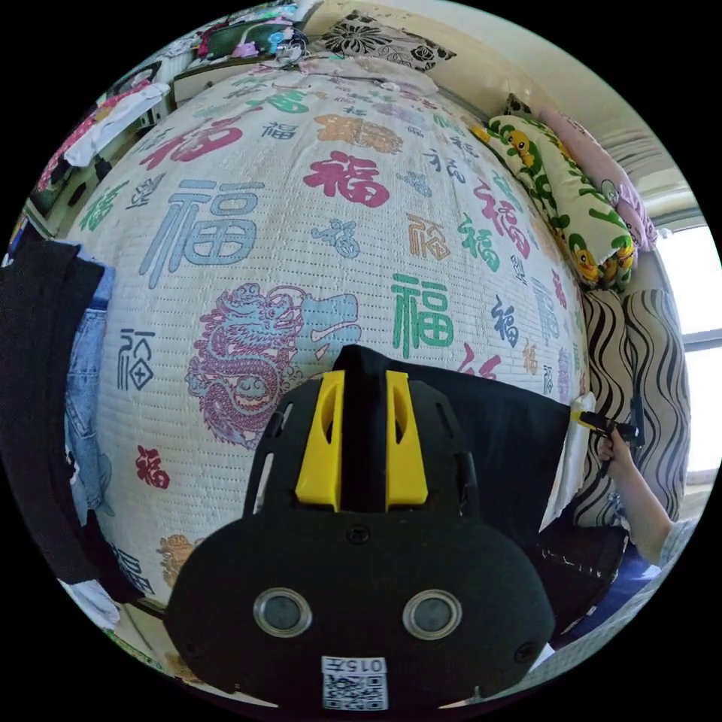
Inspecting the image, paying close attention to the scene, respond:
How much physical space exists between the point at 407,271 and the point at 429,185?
9.06 inches

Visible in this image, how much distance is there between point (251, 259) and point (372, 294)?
14.7cm

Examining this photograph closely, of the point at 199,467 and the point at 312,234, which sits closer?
the point at 199,467

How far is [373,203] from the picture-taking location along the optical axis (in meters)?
0.254

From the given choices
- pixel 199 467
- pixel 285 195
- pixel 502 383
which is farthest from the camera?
pixel 502 383

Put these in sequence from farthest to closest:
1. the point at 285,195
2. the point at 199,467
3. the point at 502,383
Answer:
the point at 502,383, the point at 285,195, the point at 199,467

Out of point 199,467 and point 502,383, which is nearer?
point 199,467

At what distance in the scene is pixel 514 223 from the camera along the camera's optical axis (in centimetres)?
40.2

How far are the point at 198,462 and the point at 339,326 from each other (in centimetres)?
21.3

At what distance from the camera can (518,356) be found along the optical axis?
0.330 metres

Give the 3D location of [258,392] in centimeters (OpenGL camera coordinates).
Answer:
(-10.4, -2.4, -19.5)

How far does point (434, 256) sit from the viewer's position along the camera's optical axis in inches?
10.98

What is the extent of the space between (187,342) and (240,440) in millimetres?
115

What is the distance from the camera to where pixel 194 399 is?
0.560 feet

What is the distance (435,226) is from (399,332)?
206 millimetres

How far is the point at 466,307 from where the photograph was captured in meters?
0.289

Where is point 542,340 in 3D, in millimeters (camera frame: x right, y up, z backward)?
(416, 65, -382)

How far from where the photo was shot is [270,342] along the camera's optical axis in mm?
202

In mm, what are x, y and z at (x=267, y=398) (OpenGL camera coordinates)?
(-96, -30, -197)

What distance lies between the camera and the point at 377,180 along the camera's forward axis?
0.857 feet

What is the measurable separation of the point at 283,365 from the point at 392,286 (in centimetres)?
16.0

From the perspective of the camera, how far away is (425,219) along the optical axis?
0.283m

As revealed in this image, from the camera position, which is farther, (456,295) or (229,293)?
(456,295)
